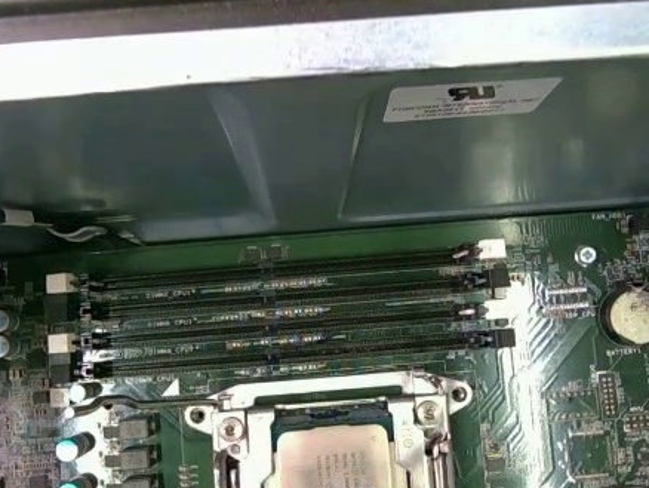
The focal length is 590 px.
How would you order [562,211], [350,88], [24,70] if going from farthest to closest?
[562,211]
[350,88]
[24,70]

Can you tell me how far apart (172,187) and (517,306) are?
0.130 metres

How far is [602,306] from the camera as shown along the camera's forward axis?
215 millimetres

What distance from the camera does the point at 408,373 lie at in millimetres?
208

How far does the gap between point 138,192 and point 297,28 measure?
10.4cm

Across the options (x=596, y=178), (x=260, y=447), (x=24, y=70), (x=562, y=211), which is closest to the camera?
(x=24, y=70)

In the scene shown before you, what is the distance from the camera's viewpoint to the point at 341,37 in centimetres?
7.0

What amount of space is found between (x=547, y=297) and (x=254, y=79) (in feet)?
0.579

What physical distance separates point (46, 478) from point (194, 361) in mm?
67

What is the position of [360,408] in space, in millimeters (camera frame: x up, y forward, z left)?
(-58, 203, -13)

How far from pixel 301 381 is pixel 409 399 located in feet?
0.126

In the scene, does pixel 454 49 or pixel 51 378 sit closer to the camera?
pixel 454 49

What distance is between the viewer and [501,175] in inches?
6.55

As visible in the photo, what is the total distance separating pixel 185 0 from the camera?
0.230 feet

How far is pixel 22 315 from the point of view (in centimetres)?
21.0

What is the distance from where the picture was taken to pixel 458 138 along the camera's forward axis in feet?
0.436

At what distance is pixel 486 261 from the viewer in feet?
0.673

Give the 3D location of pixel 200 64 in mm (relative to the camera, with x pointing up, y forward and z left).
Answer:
(21, 69, 14)

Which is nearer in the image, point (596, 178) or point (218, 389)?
point (596, 178)

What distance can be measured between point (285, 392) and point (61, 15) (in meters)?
0.159

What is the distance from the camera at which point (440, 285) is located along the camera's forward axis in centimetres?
21.3

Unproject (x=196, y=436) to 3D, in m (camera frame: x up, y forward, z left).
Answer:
(-0.069, 0.205, 0.046)
